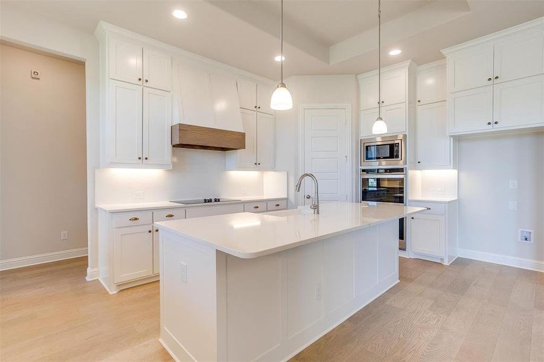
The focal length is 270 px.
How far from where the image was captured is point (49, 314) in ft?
7.82

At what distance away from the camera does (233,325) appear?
5.01 feet

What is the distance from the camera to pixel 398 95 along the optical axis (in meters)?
4.05

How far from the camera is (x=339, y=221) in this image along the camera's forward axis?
81.0 inches

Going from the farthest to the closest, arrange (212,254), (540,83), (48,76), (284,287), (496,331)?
(48,76), (540,83), (496,331), (284,287), (212,254)

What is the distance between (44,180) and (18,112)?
922 mm

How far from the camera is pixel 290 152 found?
4535mm

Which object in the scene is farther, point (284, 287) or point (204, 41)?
point (204, 41)

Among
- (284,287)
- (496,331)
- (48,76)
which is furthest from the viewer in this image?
(48,76)

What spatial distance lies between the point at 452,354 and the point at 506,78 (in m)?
3.12

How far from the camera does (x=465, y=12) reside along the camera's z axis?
2.81 meters

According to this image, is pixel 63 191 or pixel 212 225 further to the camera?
pixel 63 191

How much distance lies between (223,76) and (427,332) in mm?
3806

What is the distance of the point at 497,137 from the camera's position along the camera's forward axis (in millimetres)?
3668

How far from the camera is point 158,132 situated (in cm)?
336

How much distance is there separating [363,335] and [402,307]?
655mm

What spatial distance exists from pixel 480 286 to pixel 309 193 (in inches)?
95.2

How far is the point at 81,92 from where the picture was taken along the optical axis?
13.3 ft

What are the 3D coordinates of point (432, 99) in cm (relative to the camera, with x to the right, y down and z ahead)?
(235, -119, 400)

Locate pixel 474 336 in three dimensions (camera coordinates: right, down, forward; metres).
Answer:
(1.51, 1.16, 2.05)

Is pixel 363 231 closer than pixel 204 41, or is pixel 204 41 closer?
pixel 363 231

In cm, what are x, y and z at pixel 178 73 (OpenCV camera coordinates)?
(-121, -139, 354)

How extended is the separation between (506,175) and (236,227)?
3.82 metres
